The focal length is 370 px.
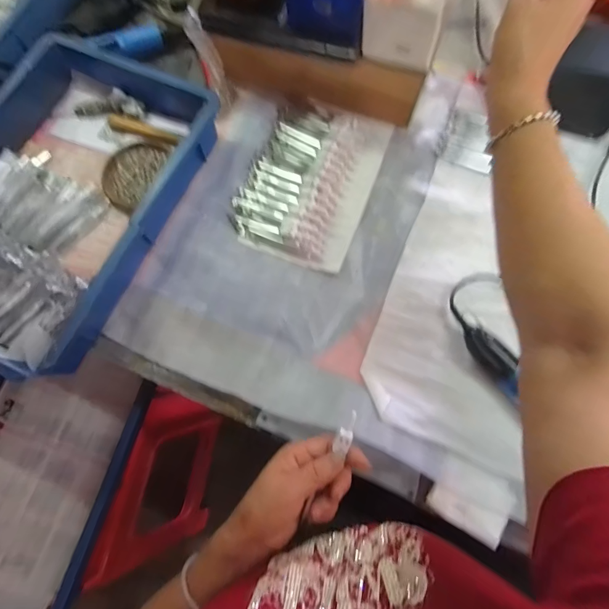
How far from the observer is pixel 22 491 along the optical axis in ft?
1.952

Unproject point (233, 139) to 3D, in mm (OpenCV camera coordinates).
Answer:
(-109, -254, 571)

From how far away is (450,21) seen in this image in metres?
0.648

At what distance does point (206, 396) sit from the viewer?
1.551 ft

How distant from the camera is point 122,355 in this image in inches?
19.15

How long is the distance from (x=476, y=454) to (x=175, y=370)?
15.06 inches

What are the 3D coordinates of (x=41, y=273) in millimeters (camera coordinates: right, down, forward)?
(-313, -37, 442)

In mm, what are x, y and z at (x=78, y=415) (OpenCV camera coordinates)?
(-382, 188, 627)

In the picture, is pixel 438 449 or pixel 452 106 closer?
pixel 438 449

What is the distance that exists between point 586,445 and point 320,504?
214 mm

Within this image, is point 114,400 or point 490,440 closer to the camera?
point 490,440

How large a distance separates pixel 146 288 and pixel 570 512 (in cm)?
49.2

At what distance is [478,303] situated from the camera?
477 millimetres

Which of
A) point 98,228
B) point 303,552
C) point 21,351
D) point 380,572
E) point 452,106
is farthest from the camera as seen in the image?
point 452,106

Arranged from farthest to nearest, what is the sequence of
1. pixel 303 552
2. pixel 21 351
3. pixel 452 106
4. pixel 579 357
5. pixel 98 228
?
pixel 452 106
pixel 98 228
pixel 21 351
pixel 303 552
pixel 579 357

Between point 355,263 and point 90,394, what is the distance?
1.635 feet

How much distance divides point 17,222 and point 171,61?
365 millimetres

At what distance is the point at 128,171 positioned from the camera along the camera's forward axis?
545 mm

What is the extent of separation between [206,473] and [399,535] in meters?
0.703

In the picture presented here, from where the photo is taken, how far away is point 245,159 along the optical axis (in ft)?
1.845

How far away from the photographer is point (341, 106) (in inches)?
22.72

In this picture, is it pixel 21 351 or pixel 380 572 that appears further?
pixel 21 351

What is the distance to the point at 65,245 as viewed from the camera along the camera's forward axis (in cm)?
52.0
